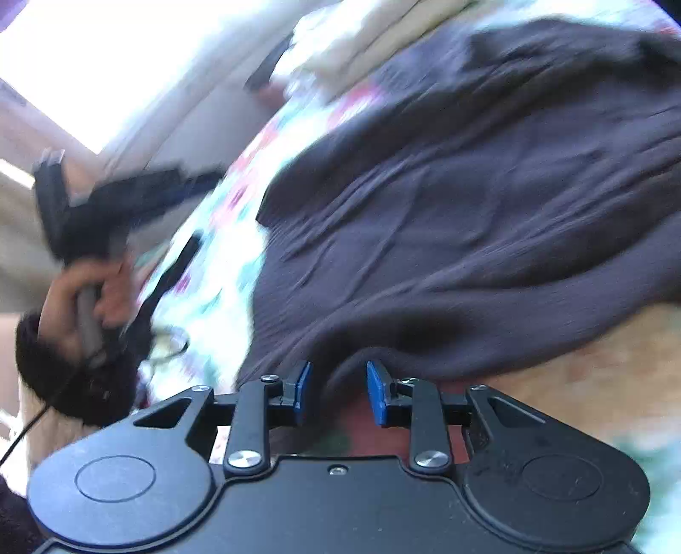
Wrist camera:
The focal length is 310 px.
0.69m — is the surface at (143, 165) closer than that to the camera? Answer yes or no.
No
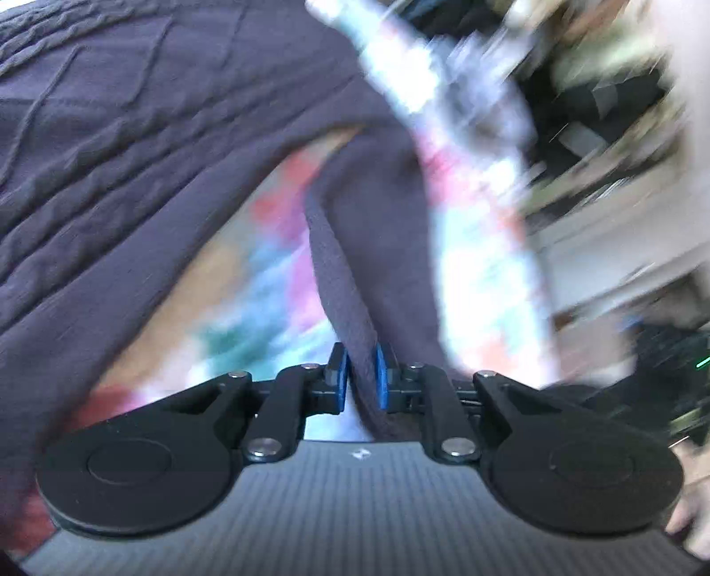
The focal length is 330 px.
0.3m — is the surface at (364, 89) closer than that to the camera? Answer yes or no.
No
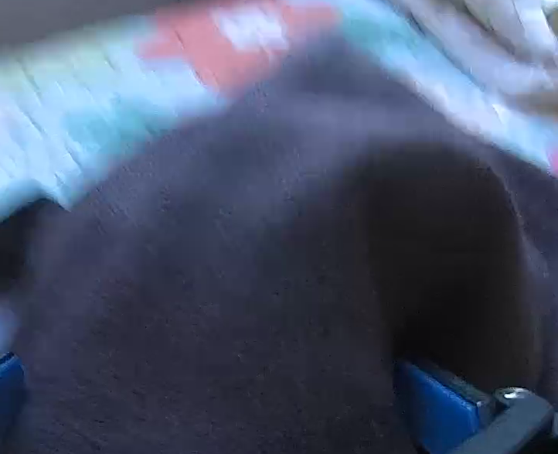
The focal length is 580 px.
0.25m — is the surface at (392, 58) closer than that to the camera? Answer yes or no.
No
